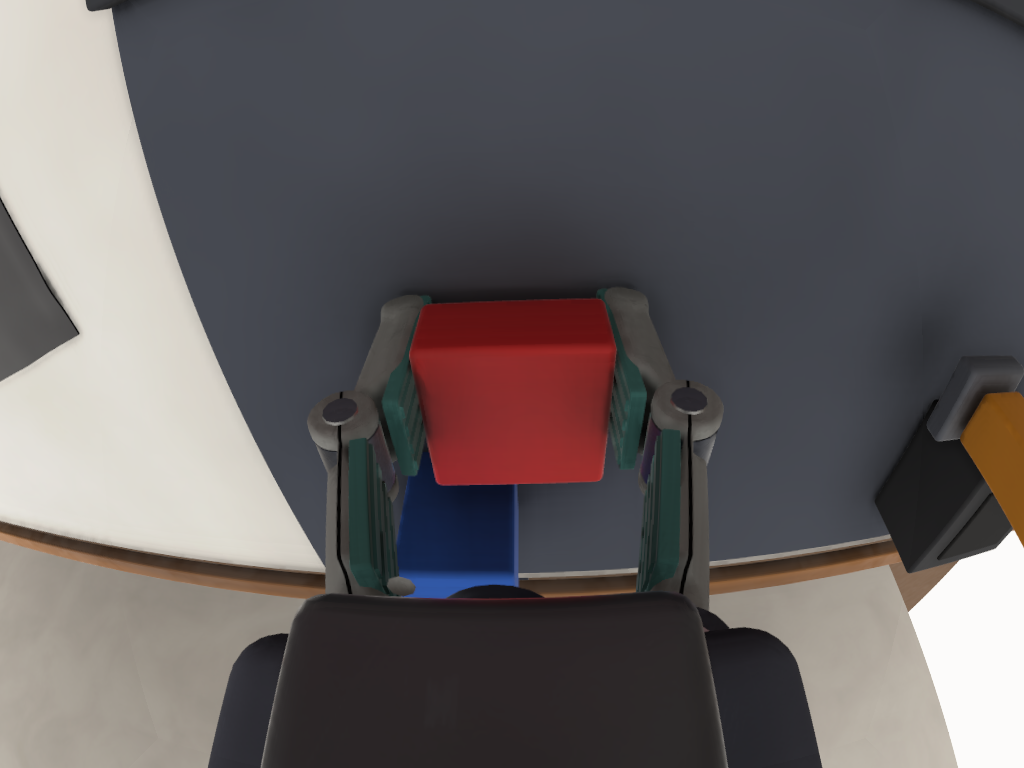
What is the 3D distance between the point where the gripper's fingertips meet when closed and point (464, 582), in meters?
0.07

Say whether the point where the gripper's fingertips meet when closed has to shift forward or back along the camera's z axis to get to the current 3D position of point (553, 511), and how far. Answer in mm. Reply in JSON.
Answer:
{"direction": "forward", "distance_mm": 66}

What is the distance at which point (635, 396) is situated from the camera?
0.345ft

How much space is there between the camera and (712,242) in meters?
0.13

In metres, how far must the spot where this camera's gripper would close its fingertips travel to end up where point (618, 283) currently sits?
0.03

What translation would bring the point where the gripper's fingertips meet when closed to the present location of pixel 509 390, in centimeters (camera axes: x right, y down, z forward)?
(-0.1, 0.9, -1.7)

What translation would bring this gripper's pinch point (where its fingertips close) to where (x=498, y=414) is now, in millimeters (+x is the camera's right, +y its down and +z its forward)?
(-4, 14, -13)

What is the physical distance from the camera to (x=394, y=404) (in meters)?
0.11

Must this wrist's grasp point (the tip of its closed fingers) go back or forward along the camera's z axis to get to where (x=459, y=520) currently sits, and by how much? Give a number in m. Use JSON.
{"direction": "forward", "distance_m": 0.019}

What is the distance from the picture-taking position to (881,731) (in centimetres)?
120.0

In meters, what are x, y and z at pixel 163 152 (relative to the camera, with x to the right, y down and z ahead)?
(-0.094, -0.062, 0.109)

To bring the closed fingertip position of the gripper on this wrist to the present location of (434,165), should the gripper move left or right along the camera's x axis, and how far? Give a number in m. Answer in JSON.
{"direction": "left", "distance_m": 0.019}

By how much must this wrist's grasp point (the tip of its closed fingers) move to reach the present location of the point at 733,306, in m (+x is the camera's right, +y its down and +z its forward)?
(0.063, -0.015, 0.005)

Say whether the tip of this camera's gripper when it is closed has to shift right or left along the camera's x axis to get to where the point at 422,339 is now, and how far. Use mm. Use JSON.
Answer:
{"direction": "left", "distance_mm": 21}

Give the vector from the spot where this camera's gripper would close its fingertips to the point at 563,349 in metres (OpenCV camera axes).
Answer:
(0.010, 0.000, -0.024)

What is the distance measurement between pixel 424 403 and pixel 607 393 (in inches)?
1.68

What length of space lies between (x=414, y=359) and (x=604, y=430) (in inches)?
1.93

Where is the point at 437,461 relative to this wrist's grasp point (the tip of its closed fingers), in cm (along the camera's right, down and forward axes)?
(-2.0, 2.7, -0.2)

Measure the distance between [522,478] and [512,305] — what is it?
4.6 centimetres

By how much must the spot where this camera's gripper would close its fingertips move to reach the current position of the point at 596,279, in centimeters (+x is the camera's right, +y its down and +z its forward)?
(2.2, -2.1, 0.1)
